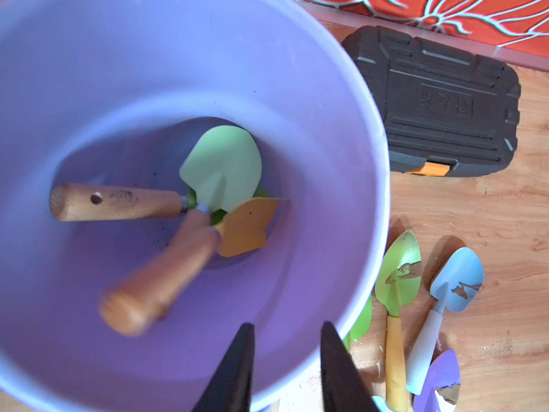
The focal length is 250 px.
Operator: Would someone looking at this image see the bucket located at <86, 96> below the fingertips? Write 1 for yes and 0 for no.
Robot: 0
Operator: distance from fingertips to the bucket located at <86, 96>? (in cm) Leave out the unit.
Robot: 16.7
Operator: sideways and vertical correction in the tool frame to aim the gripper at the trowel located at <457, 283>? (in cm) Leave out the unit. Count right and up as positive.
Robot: [25.4, -18.1]
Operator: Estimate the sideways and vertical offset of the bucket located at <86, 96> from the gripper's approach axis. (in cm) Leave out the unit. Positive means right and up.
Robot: [-11.8, 7.1]
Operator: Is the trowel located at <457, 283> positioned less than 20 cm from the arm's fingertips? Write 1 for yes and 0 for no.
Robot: 0
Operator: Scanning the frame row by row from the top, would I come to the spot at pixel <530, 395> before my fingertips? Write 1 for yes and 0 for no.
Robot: 0
